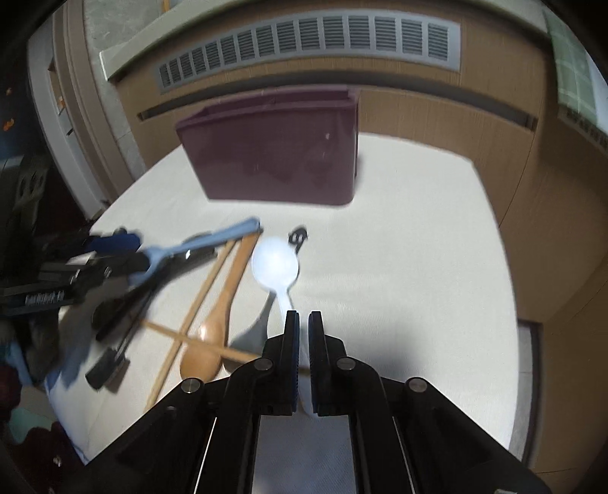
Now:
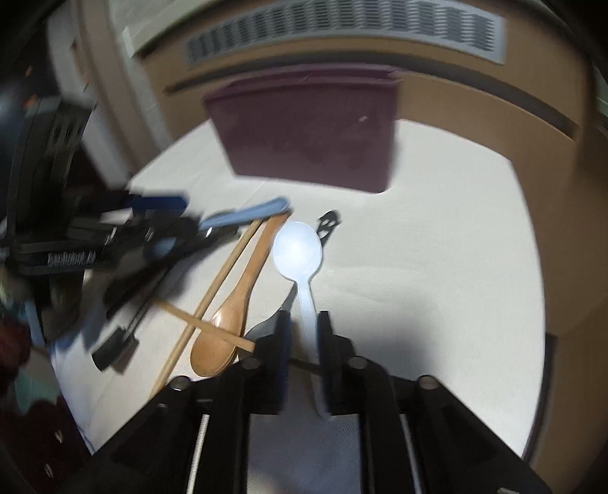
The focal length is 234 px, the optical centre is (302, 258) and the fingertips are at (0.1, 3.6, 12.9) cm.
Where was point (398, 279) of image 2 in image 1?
[369, 284]
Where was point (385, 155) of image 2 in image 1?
[349, 170]
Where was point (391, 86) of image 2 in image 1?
[350, 107]
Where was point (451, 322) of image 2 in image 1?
[427, 324]
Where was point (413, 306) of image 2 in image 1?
[388, 310]
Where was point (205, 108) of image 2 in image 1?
[177, 134]
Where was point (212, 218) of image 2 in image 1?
[190, 241]
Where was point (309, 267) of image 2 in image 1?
[287, 278]
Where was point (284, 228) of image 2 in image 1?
[260, 244]
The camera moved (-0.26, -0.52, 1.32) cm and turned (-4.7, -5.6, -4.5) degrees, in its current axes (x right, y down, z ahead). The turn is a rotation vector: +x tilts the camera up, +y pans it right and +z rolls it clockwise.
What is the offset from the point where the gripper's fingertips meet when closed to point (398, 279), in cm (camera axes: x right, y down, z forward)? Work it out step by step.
Same point in image 1: (369, 284)
Lens distortion: small
Corrected for the turn = (369, 284) rotated by (4.7, 5.6, 4.5) degrees = (392, 271)
Shift in y = 271 - 279 = -8 px, too small to triangulate
Depth ≈ 15.0 cm
Right of the camera ≈ 6.5 cm
Down from the camera ≈ 1.4 cm
Offset = (right, down, depth) - fingertips = (6.5, 1.4, 15.0) - (0.1, 3.6, 12.9) = (6.4, -2.2, 2.1) cm
Between the fingers? no
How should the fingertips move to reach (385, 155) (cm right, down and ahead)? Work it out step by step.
Same point in image 1: (349, 170)
Lens distortion: too large to triangulate
Depth ≈ 17.0 cm
Right of the camera ≈ 6.8 cm
Down from the camera ≈ -8.4 cm
Offset = (right, down, depth) - fingertips = (6.8, -8.4, 17.0) - (0.1, 3.6, 12.9) = (6.7, -12.0, 4.1) cm
Between the fingers? no
